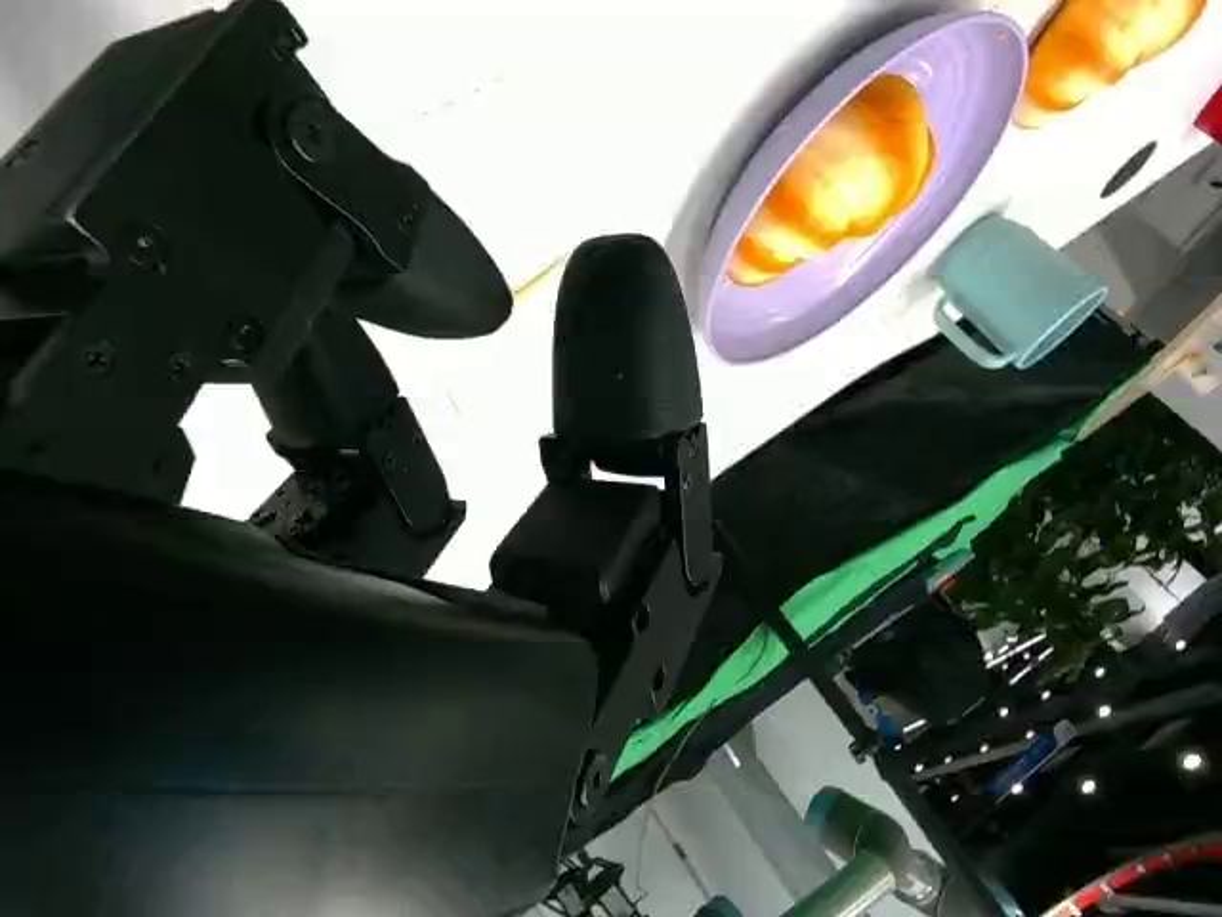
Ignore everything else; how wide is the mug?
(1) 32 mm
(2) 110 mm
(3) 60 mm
(2) 110 mm

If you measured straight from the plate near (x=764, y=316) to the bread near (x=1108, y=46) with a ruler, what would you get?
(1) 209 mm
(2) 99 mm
(1) 209 mm

